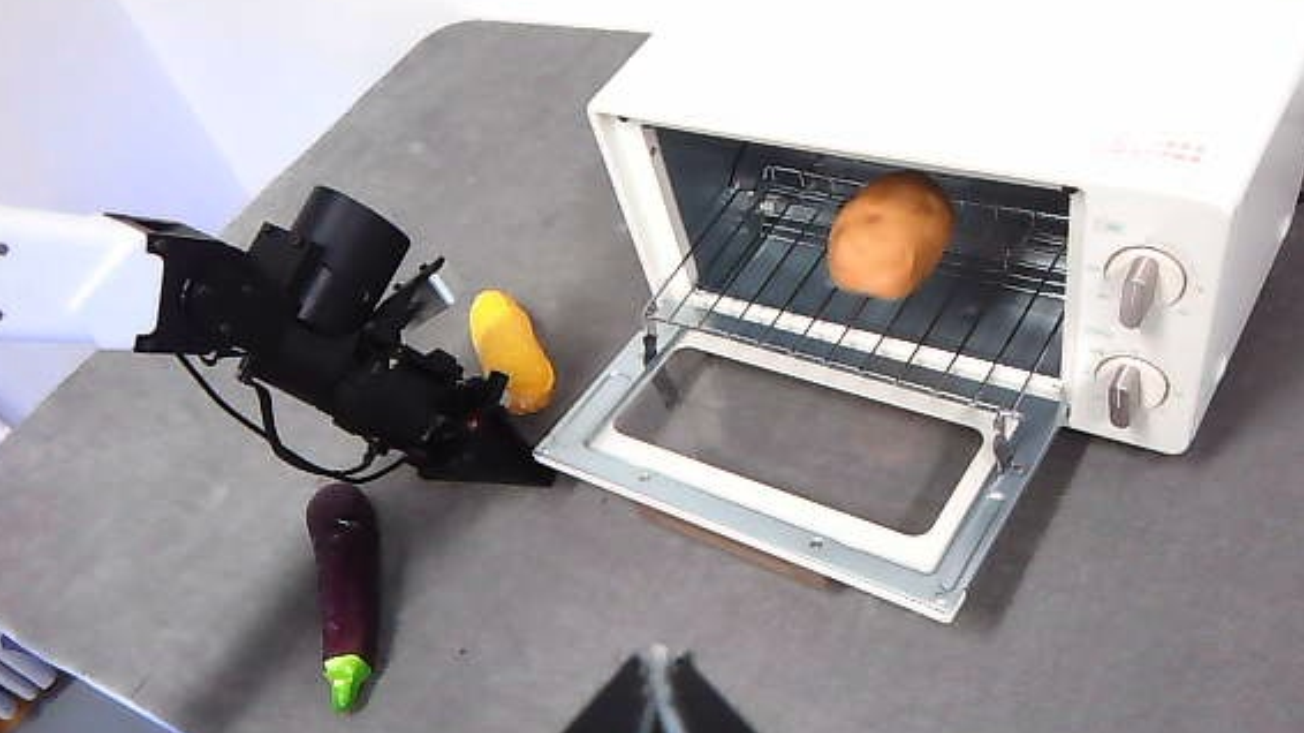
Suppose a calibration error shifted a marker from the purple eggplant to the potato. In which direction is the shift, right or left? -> Right.
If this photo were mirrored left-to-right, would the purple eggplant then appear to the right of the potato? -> Yes.
